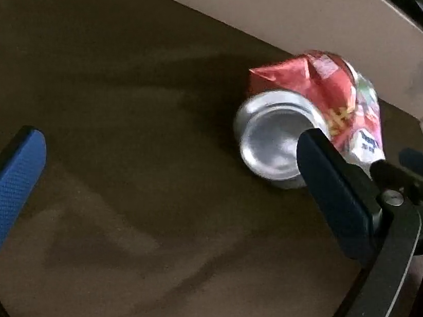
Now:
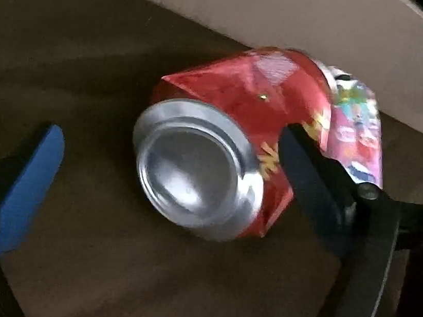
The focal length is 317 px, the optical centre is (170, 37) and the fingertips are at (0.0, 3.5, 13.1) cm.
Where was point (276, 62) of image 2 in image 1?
[324, 63]
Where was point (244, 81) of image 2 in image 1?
[305, 76]
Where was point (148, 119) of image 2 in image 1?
[252, 105]
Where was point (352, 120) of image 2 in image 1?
[361, 100]
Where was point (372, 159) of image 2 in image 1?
[375, 131]
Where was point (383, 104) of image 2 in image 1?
[379, 91]
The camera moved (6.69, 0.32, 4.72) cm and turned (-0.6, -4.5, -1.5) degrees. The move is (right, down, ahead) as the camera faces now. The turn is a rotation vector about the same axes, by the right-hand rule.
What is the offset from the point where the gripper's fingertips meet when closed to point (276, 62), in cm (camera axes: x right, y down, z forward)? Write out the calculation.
In image 1: (324, 63)
Lens distortion: too large to triangulate
Estimated depth ~ 15.6 cm
Right of the camera ~ 5.5 cm
Down from the camera ~ 1.3 cm
From the fingertips = (right, down, depth) - fingertips = (5.5, 1.3, 15.6) - (0.0, 3.5, 13.1) = (5.5, -2.2, 2.5) cm
Is that point where the fingertips would close? no
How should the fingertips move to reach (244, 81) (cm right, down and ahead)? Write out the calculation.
In image 1: (305, 76)
Lens distortion: too large to triangulate
Estimated depth ~ 14.8 cm
Right of the camera ~ 3.6 cm
Down from the camera ~ 2.1 cm
From the fingertips = (right, down, depth) - fingertips = (3.6, 2.1, 14.8) - (0.0, 3.5, 13.1) = (3.6, -1.4, 1.7) cm
Is that point where the fingertips would close? no
